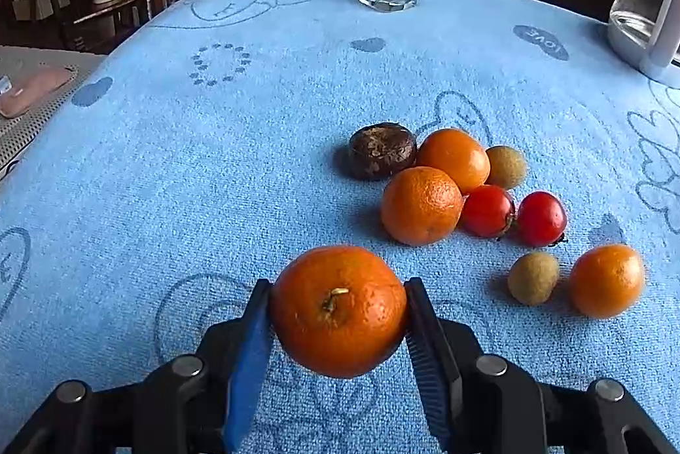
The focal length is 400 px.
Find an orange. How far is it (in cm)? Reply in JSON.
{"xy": [338, 310], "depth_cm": 9.7}
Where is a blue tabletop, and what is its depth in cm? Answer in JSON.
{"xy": [147, 159], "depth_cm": 22.2}
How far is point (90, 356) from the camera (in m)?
0.137
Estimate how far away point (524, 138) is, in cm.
26.5
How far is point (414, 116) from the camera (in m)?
0.271
